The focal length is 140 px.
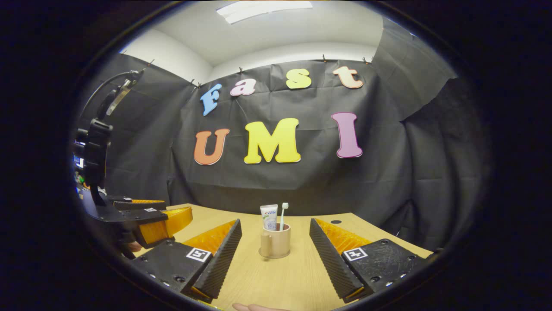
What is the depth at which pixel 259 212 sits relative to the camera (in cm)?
77.1

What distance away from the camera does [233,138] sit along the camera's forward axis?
0.95 m

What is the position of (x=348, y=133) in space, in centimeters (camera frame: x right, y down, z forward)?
(39.2, -16.1, 67.7)

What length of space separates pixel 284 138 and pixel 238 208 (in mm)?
579

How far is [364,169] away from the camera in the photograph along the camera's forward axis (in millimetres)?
641

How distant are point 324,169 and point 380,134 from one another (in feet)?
1.41

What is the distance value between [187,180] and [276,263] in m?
1.00

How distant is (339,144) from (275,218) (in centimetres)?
56.9

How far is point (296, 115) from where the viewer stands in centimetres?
85.9

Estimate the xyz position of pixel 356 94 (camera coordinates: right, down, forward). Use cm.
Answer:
(55.0, -51.5, 74.4)

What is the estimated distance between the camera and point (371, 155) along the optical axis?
63.9 cm

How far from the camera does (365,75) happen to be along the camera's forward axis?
729 mm

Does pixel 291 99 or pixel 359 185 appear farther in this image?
pixel 291 99

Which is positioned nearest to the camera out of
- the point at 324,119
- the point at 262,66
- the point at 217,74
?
the point at 324,119

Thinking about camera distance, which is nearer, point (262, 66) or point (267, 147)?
point (267, 147)

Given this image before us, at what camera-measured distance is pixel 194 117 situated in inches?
43.52

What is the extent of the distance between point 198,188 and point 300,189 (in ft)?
2.43

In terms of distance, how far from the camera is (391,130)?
2.001 feet

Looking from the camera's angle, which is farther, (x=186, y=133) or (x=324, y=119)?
(x=186, y=133)

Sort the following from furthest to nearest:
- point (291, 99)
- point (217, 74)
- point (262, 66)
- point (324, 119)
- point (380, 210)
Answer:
point (217, 74), point (262, 66), point (291, 99), point (324, 119), point (380, 210)

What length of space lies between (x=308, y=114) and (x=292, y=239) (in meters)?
0.79

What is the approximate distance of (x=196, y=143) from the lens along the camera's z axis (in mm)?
1026

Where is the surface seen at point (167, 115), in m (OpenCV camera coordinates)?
(-1.124, -0.512, 0.991)
